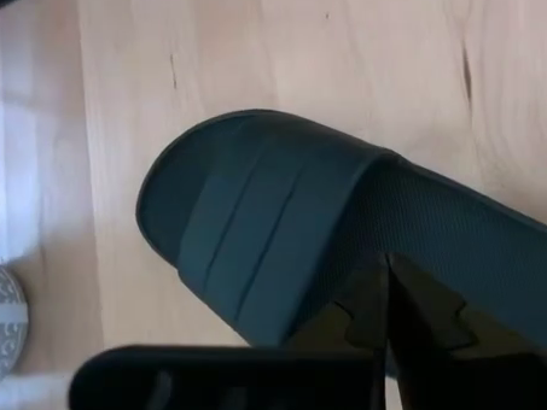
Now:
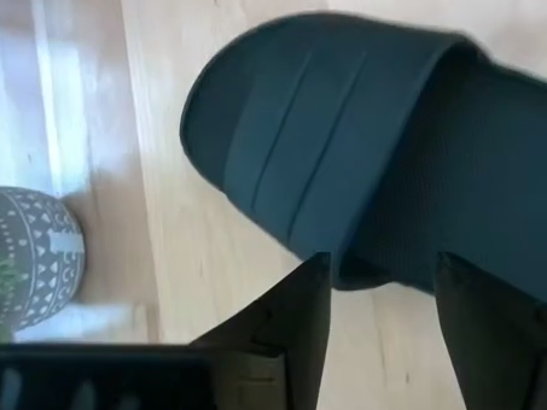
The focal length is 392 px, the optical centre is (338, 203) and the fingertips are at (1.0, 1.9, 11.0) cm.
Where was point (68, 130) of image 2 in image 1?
[17, 195]
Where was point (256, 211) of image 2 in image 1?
[207, 295]
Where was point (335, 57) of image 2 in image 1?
[279, 160]
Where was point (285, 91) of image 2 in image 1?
[236, 184]
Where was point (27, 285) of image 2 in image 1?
out of view
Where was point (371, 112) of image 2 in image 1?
[308, 212]
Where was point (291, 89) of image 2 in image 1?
[240, 186]
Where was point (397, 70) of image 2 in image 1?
[332, 175]
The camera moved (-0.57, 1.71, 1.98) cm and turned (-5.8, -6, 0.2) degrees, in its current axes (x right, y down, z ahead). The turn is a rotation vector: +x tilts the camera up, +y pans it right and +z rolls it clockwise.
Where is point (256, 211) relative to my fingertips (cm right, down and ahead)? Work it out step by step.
In image 1: (207, 295)
Lens distortion: small
Corrected for the turn = (207, 295) rotated by (5.8, 6, -0.2) degrees = (253, 252)
Shift in y = 252 - 211 = 41 px
Pixels from centre = 252 - 203 = 49 px
Depth = (focal length * move down - pixels from centre * move ahead) / shift = (392 * 1.71 - 49 * 1.98) / 41 = (670.32 - 97.02) / 41 = 573.3 / 41 = 14.0 cm
Right of the camera = (x - centre x) * depth / focal length = (256 - 338) * 14.0 / 392 = -2.9 cm
Down from the camera = (y - centre y) * depth / focal length = (211 - 203) * 14.0 / 392 = 0.3 cm
From the fingertips = (right, down, depth) - fingertips = (-2.9, 0.3, 14.0) - (1.0, 1.9, 11.0) = (-3.9, -1.6, 3.0) cm
Between the fingers? no
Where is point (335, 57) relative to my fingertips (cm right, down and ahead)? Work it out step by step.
In image 1: (279, 160)
Lens distortion: small
Corrected for the turn = (279, 160) rotated by (5.8, 6, -0.2) degrees = (320, 120)
Shift in y = 120 - 57 = 63 px
Pixels from centre = 120 - 203 = -83 px
Depth = (focal length * move down - pixels from centre * move ahead) / shift = (392 * 1.71 - (-83) * 1.98) / 63 = (670.32 - (-164.34)) / 63 = 834.66 / 63 = 13.2 cm
Right of the camera = (x - centre x) * depth / focal length = (335 - 338) * 13.2 / 392 = -0.1 cm
Down from the camera = (y - centre y) * depth / focal length = (57 - 203) * 13.2 / 392 = -4.9 cm
From the fingertips = (right, down, depth) - fingertips = (-0.1, -4.9, 13.2) - (1.0, 1.9, 11.0) = (-1.1, -6.8, 2.2) cm
Between the fingers? no
